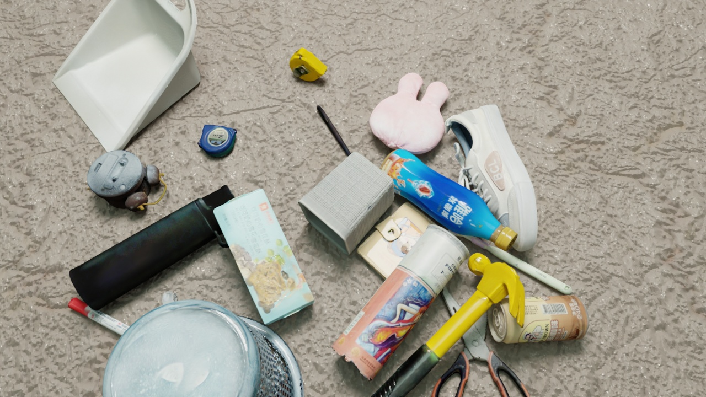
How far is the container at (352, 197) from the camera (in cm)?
73.6
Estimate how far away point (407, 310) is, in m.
0.641
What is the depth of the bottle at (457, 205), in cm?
73.2
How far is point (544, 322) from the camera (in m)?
0.638
